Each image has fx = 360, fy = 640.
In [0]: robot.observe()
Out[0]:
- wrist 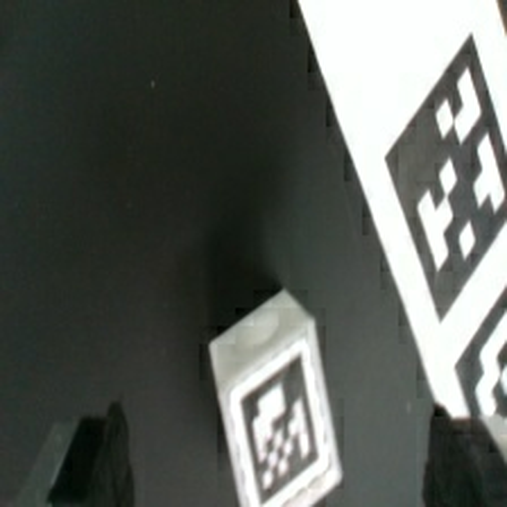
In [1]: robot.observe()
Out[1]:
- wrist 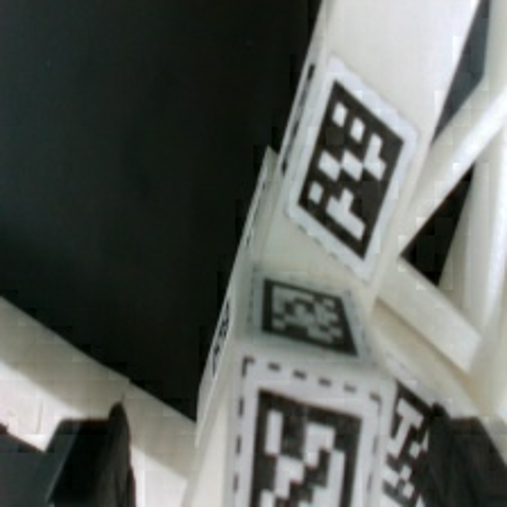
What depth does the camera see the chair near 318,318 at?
81 millimetres
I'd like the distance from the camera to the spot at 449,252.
195 millimetres
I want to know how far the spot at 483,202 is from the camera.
106 millimetres
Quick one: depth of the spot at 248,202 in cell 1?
197 millimetres
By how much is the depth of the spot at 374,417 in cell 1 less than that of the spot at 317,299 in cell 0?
70 millimetres
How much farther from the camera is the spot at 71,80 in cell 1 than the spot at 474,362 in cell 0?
33 millimetres
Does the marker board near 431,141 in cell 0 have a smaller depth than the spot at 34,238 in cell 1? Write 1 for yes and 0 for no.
1
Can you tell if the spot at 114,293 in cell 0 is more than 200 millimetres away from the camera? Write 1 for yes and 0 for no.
0
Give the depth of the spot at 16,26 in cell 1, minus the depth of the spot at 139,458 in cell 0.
59 millimetres
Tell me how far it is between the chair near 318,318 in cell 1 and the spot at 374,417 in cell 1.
18 millimetres
